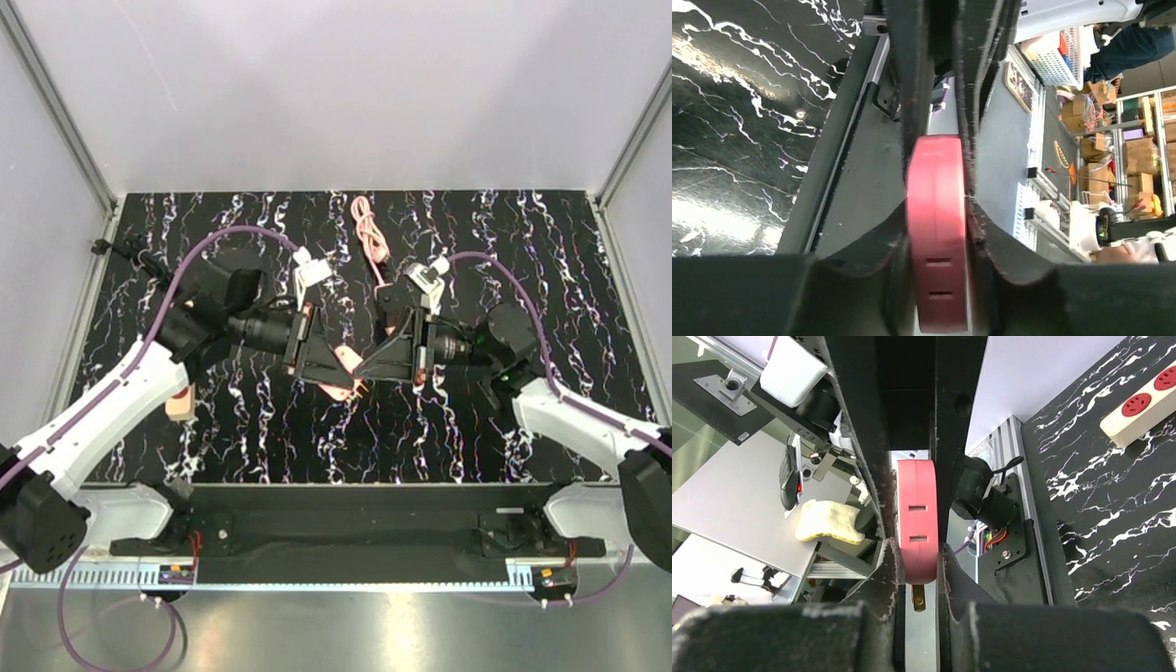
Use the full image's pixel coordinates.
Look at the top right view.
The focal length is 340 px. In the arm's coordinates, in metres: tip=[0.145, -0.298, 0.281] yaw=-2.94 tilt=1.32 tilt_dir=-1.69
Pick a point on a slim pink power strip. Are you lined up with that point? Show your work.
Slim pink power strip: at (938, 233)
Going straight down, the gripper lands at: (719, 229)
Error right in the image ≈ -0.039 m (measured in the arm's xy plane; from this camera angle, the point appears right of the landing spot)
Error up in the image ≈ -0.017 m
Image right, in the arm's axes = (cos(yaw), sin(yaw)) = (cos(-2.94), sin(-2.94)) = (-0.980, -0.200)
Image up, in the arm's axes = (-sin(yaw), cos(yaw)) = (0.200, -0.980)
Move = error right × image right + error up × image up = -0.039 × (-0.980, -0.200) + (-0.017) × (0.200, -0.980) = (0.035, 0.024) m
Target = tip + move = (0.145, -0.298) + (0.035, 0.024) = (0.180, -0.274) m
Length of the move = √(0.035² + 0.024²) = 0.042 m
Lined up (within 0.02 m)? 0.042 ≥ 0.02, so no
